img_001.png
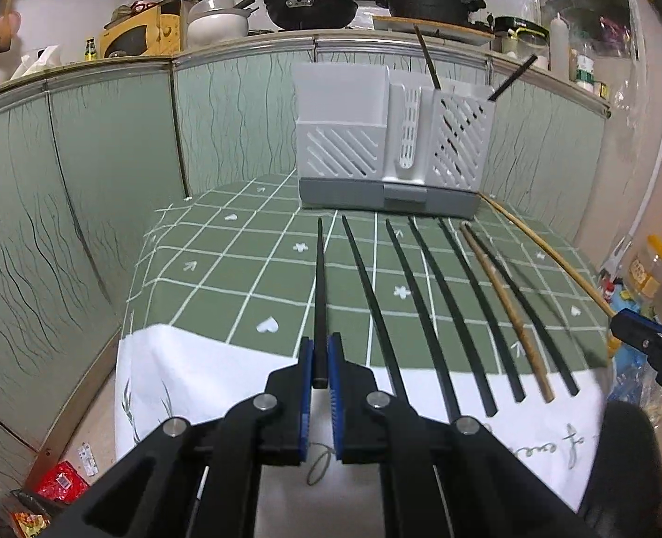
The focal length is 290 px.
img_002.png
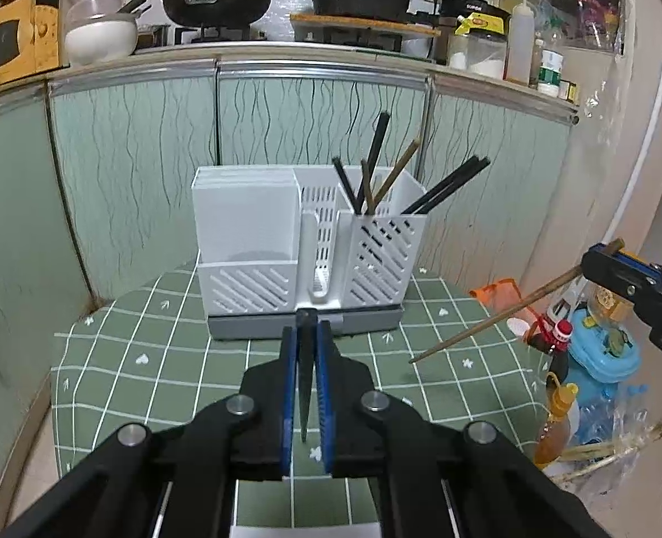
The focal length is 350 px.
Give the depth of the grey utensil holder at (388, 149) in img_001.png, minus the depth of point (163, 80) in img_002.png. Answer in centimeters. -26.9
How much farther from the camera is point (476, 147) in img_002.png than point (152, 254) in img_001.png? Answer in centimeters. 44.3
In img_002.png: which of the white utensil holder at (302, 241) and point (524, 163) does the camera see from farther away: point (524, 163)
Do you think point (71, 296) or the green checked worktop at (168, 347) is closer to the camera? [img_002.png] green checked worktop at (168, 347)
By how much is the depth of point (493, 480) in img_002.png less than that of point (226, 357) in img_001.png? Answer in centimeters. 11.7
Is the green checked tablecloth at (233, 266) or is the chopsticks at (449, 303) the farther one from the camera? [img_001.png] green checked tablecloth
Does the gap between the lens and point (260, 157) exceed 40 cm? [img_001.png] Yes.
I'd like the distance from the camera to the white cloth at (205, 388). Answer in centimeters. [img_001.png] 15.0
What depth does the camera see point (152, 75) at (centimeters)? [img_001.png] 56.4
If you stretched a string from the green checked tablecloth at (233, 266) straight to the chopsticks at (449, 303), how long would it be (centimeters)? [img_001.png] 19.2
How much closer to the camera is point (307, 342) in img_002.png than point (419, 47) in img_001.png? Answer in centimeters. 41.9
